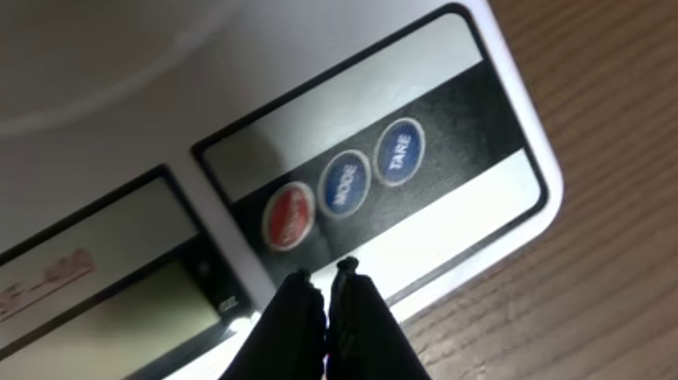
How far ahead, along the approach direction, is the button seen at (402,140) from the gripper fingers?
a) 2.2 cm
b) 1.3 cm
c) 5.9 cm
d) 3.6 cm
d
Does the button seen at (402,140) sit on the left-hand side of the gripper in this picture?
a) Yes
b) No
b
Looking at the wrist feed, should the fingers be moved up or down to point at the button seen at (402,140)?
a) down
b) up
b
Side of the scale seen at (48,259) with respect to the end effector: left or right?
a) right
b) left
b
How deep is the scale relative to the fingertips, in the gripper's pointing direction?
1.4 cm
